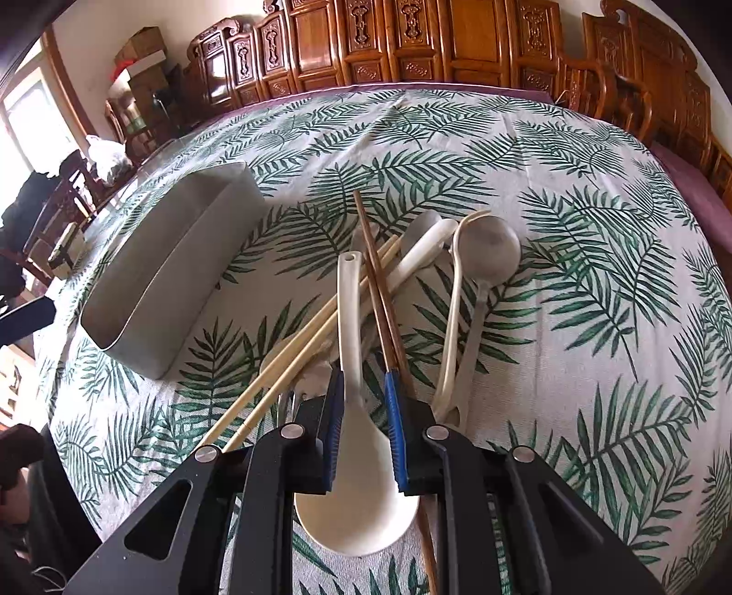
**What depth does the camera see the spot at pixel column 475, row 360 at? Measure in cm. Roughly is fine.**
roughly 14 cm

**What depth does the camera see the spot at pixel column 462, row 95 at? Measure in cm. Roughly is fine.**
roughly 38 cm

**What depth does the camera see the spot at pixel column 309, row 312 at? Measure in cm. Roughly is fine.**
roughly 18 cm

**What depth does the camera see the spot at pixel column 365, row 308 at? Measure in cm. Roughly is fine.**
roughly 17 cm

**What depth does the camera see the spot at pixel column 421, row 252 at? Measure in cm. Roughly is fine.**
roughly 17 cm

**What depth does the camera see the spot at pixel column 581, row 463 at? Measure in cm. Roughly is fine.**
roughly 10 cm

